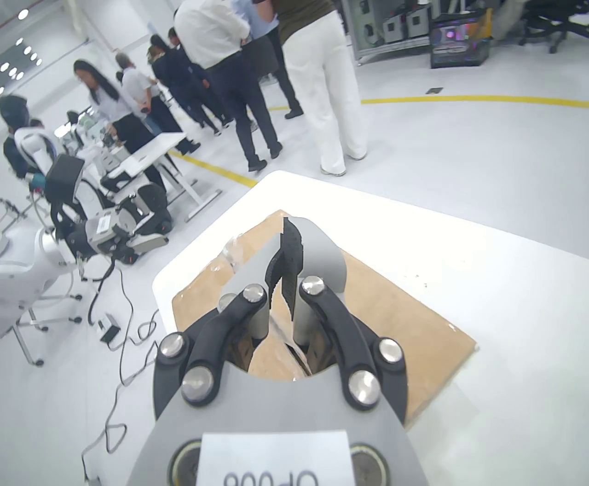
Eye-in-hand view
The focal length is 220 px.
- is the spot at [324, 46] further away than 900mm from cam
= Yes
- Looking at this photo, is the spot at [477, 147] or the spot at [443, 80] farther from where the picture was taken?
= spot at [443, 80]
- Could you estimate how far the spot at [494, 202] is from the camera? (Unit: mm) Leave out the unit.
= 1074
- Need depth of the spot at [401, 181] from the camera. (Unit: mm) Leave out the unit.
= 1435
- Please give distance of the spot at [494, 202] from the spot at [443, 80]. (Unit: mm) Leave out the unit.
= 1755
- depth from camera for the spot at [425, 424]
(Unit: mm) Leave out the unit.
= 252
- Give the depth of the spot at [434, 379] relative to the camera. (Unit: mm) Leave out the unit.
= 159
